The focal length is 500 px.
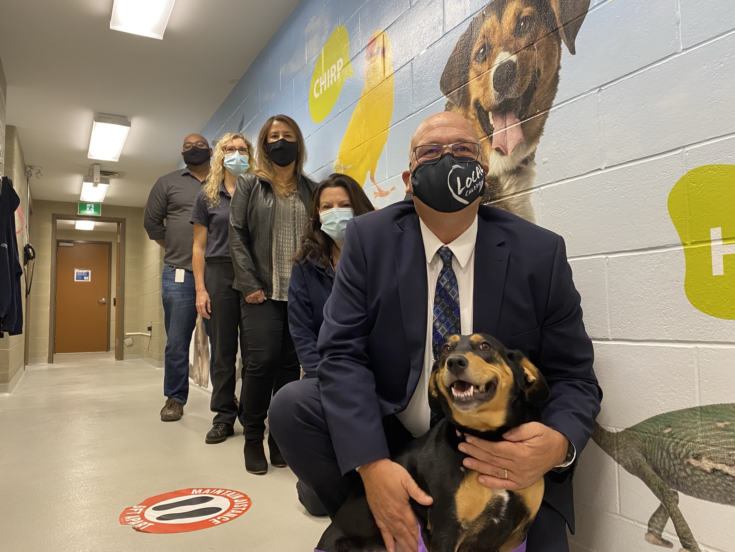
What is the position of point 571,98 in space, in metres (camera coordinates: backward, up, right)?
(-1.41, 0.50, 0.57)

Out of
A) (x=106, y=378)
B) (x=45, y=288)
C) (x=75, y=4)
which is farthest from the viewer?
(x=45, y=288)

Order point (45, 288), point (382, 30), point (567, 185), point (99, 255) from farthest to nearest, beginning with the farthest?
point (99, 255), point (45, 288), point (382, 30), point (567, 185)

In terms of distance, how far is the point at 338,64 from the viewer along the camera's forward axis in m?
2.61

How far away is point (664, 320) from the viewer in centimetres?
117

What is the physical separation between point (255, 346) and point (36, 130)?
4.60 meters

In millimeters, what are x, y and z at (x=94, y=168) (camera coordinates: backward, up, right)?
(-6441, 1383, -3518)

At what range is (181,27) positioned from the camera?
11.4 ft

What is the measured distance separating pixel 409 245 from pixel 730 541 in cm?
92

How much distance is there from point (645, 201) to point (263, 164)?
1.73 metres

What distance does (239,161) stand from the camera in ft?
9.13

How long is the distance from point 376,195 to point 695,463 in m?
1.54

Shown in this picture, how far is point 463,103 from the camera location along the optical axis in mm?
1773

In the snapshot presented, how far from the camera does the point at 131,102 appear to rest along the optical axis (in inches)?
183

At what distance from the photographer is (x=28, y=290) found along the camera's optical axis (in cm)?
558

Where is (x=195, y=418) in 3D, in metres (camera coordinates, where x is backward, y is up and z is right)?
(-3.28, -0.93, -1.13)

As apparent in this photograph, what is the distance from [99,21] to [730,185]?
376 centimetres

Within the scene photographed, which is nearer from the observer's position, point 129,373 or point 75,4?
point 75,4

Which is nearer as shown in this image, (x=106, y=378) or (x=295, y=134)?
(x=295, y=134)

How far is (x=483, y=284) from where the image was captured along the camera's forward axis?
116 cm

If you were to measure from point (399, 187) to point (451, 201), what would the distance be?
92 cm

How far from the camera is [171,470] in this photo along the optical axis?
2.13 metres

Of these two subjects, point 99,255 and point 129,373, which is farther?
point 99,255
